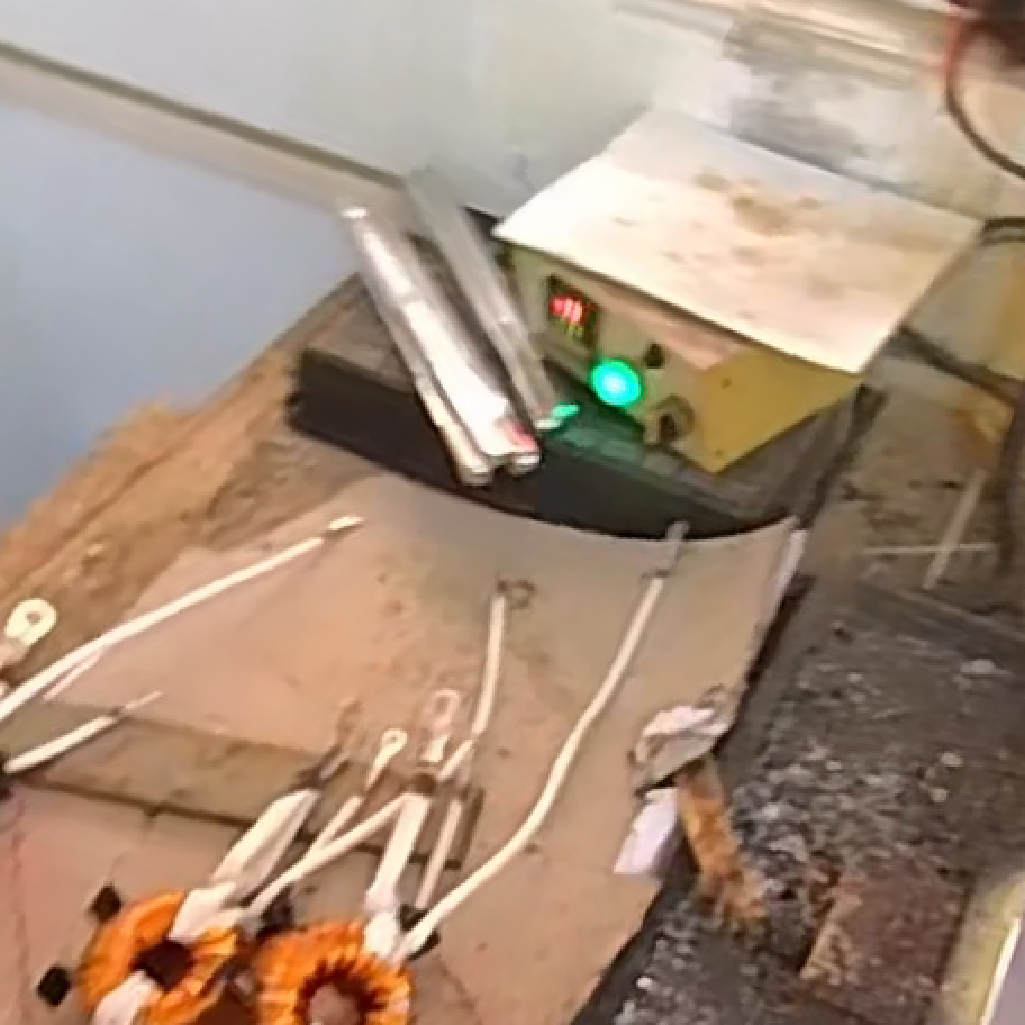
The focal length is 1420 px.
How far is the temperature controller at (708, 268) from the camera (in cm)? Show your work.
Opposite edges: (884, 187), (654, 448)
Actual size ≈ 23.1 cm
Apparent size = sqrt((884 - 654)^2 + (448 - 187)^2) = 348 px
Depth = focal length * actual size / apparent size = 1420 * 23.1 / 348 = 94.3 cm
